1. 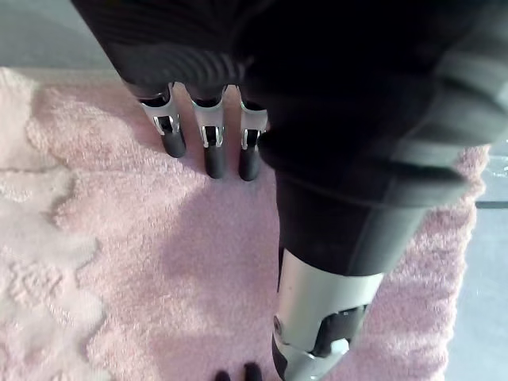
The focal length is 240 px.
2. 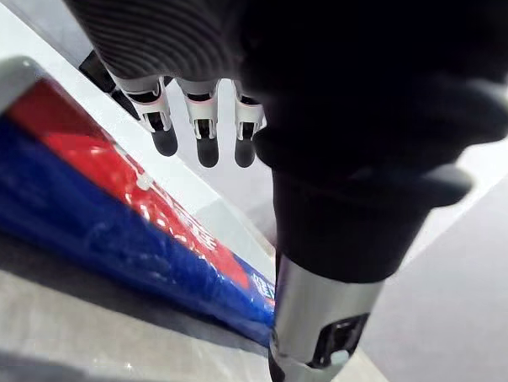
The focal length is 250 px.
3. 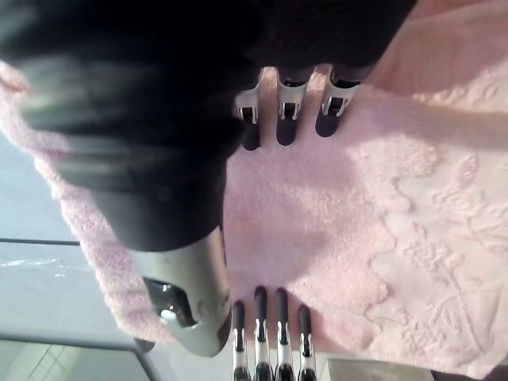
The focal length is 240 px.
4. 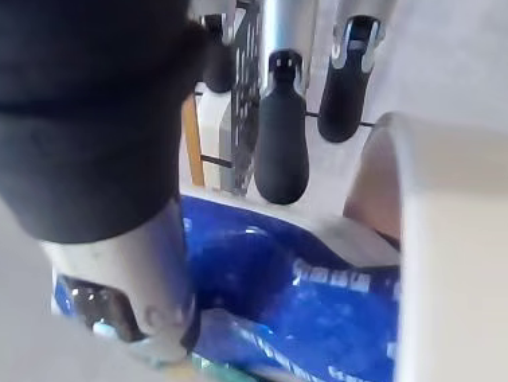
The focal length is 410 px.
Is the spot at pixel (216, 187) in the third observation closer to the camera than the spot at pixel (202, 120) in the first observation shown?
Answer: yes
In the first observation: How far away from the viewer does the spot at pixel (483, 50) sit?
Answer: approx. 41 millimetres
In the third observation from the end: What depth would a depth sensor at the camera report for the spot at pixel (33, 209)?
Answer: approx. 68 millimetres
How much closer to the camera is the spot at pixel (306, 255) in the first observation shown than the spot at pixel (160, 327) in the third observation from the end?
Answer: 30 millimetres
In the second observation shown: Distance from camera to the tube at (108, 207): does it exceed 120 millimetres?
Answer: no
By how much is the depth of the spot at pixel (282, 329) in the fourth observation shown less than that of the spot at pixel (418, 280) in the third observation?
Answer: 83 millimetres
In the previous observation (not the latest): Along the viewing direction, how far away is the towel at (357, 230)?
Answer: approx. 180 millimetres
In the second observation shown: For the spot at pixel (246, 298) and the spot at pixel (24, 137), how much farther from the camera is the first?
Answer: approx. 55 millimetres
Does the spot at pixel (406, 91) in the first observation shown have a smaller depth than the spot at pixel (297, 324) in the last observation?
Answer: yes
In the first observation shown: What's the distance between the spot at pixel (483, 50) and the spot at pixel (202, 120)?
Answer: approx. 134 millimetres
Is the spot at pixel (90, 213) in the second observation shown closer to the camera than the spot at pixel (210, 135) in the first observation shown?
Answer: yes
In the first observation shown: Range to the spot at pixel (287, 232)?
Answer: approx. 68 millimetres
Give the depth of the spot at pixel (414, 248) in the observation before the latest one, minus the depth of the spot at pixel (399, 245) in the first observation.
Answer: 120 millimetres
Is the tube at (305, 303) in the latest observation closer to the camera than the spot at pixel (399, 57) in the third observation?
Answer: yes
